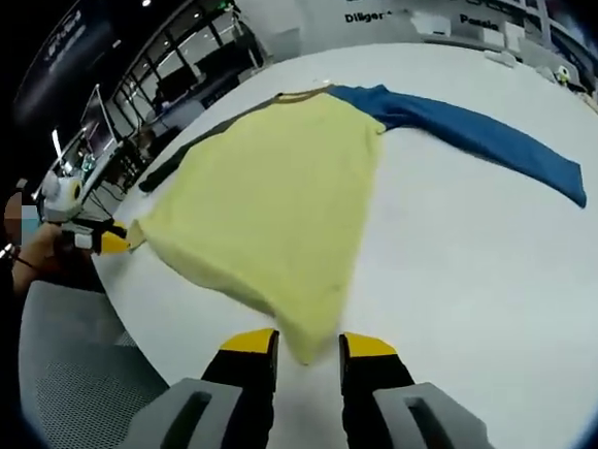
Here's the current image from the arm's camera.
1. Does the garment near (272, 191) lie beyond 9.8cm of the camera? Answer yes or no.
Yes
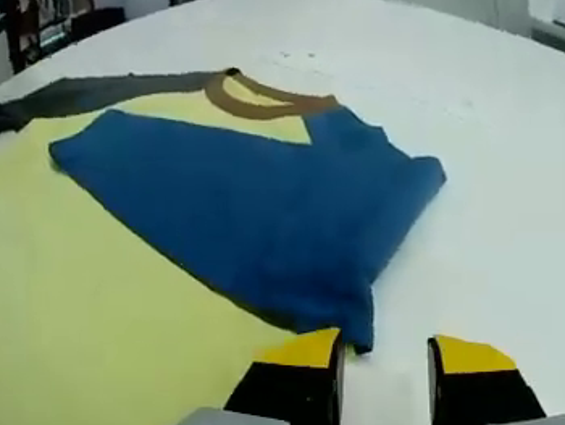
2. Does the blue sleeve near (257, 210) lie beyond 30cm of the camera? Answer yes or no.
No
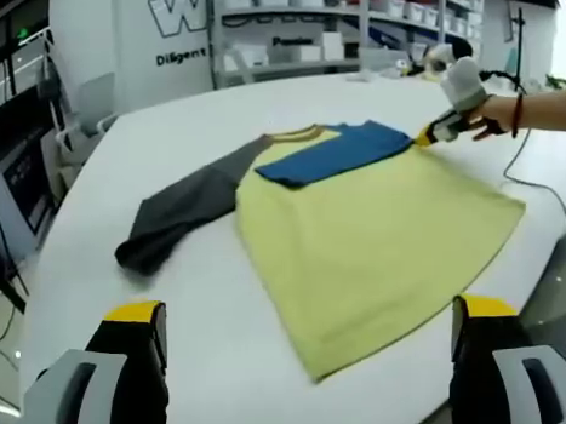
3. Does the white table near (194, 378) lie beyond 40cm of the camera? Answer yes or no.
No
